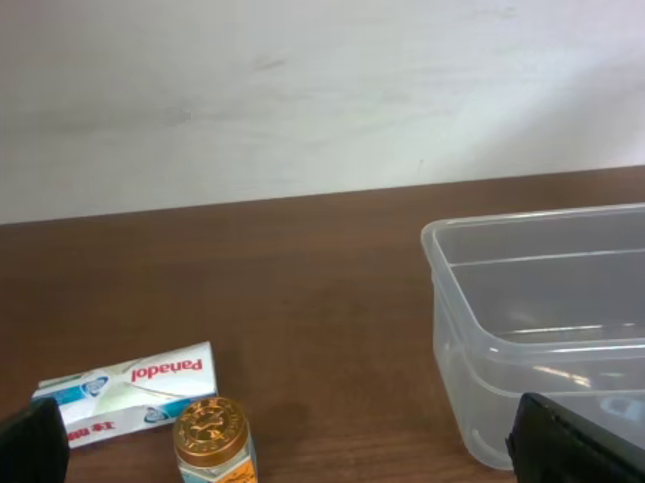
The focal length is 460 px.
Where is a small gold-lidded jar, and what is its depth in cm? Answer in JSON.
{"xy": [214, 448], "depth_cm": 23.4}
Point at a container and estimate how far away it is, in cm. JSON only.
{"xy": [591, 297], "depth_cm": 32.4}
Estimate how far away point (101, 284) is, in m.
0.483
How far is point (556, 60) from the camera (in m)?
0.544
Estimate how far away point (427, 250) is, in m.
0.288
